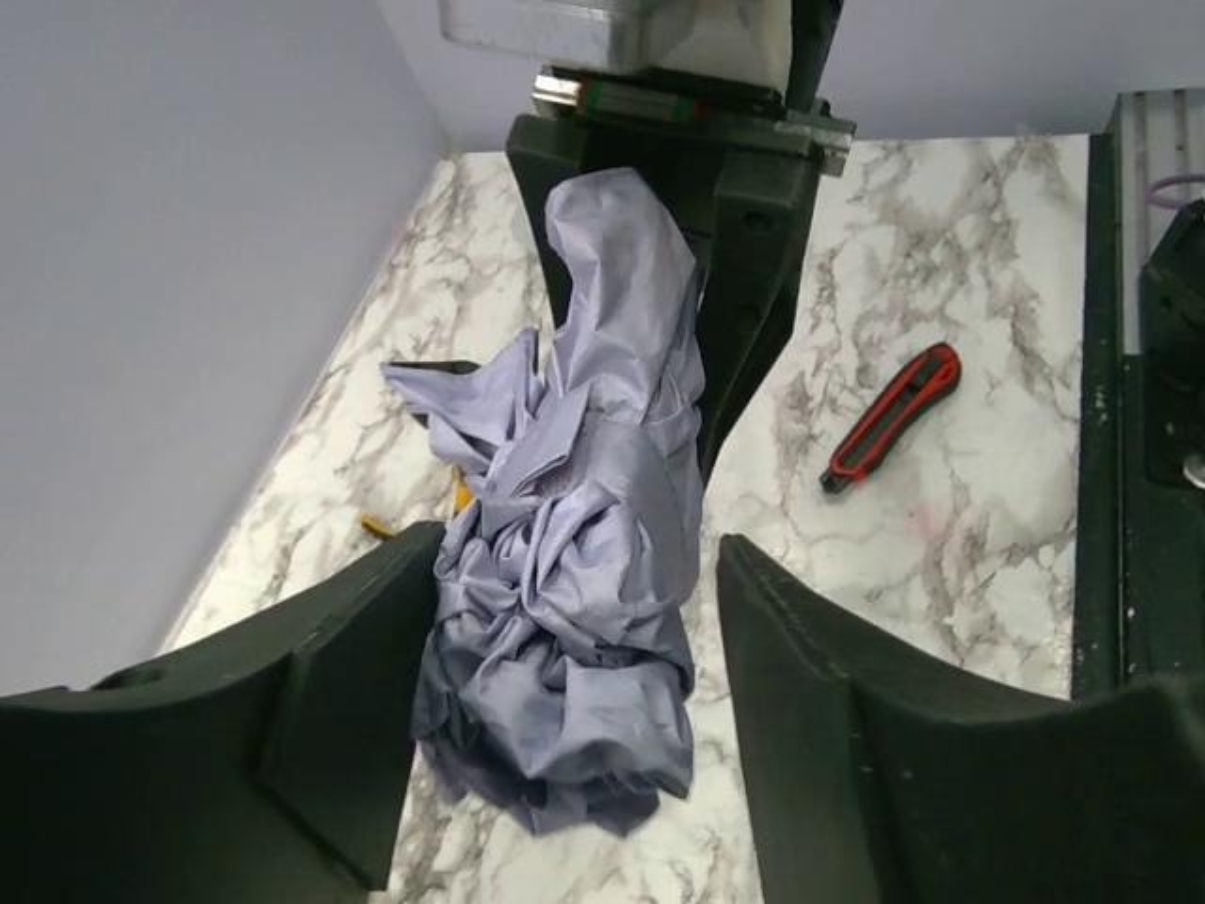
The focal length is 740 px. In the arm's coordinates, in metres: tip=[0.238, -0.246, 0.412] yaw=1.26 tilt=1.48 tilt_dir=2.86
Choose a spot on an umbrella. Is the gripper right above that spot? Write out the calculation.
Umbrella: at (567, 586)
Going straight down, the gripper lands at: (576, 553)
Error right in the image ≈ 0.005 m
Error up in the image ≈ -0.015 m
Image right, in the arm's axes = (cos(yaw), sin(yaw)) = (cos(1.26), sin(1.26)) = (0.306, 0.952)
Image up, in the arm's axes = (-sin(yaw), cos(yaw)) = (-0.952, 0.306)
Move = error right × image right + error up × image up = 0.005 × (0.306, 0.952) + (-0.015) × (-0.952, 0.306) = (0.016, 0.000) m
New position = tip + move = (0.238, -0.246) + (0.016, 0.000) = (0.254, -0.246) m
Distance to move = √(0.016² + 0.000²) = 0.016 m
Lined up (within 0.02 m)? 0.016 < 0.02, so yes
